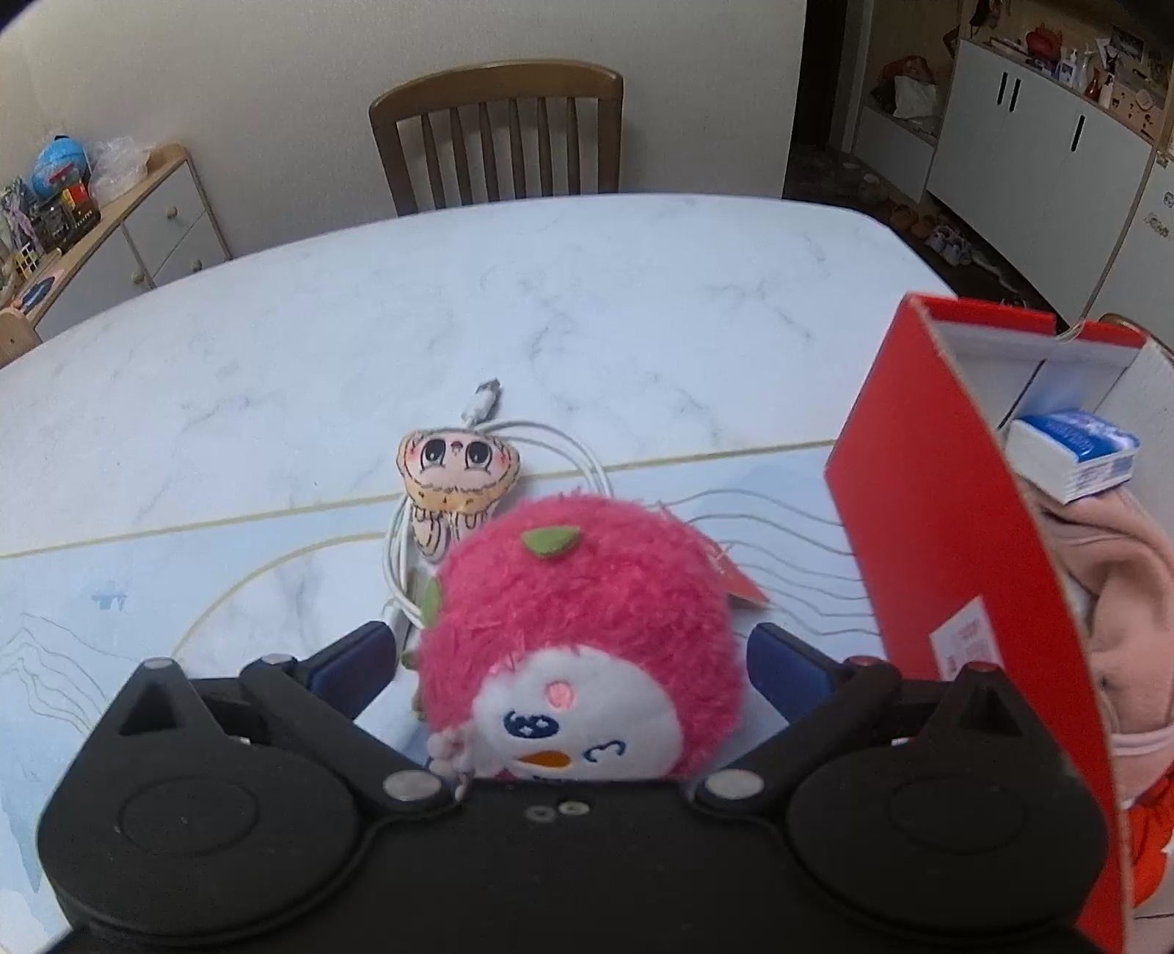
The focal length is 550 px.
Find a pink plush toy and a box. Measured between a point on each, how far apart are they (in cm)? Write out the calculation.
Pink plush toy: at (577, 647), depth ~ 11.9 cm
Box: at (960, 574), depth ~ 13.5 cm
Gap across the image ~ 11.7 cm
Depth gap = 13.5 - 11.9 = 1.6 cm
Straight-line distance = sqrt(gap across the image**2 + depth gap**2) = sqrt(11.7**2 + 1.6**2) = 11.8 cm
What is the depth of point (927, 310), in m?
0.151
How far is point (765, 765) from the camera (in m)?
0.063
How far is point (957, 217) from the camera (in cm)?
166.1
